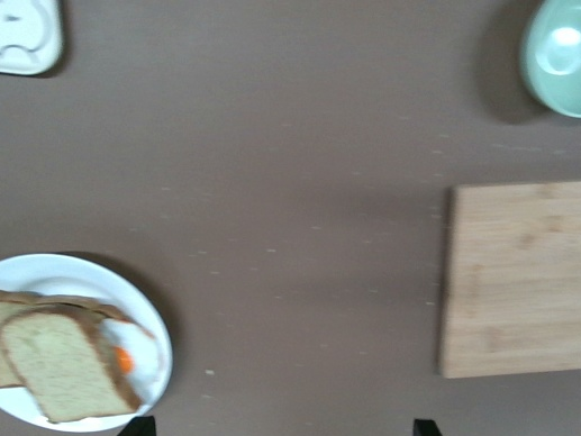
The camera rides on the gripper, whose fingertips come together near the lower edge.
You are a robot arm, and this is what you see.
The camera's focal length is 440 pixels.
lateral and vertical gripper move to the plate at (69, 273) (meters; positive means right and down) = (-0.25, -0.02)
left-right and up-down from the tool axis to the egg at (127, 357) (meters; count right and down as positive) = (-0.19, 0.07)
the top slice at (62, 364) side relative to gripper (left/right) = left
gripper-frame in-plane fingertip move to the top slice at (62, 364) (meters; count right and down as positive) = (-0.25, 0.07)
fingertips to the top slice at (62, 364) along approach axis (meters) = 0.28
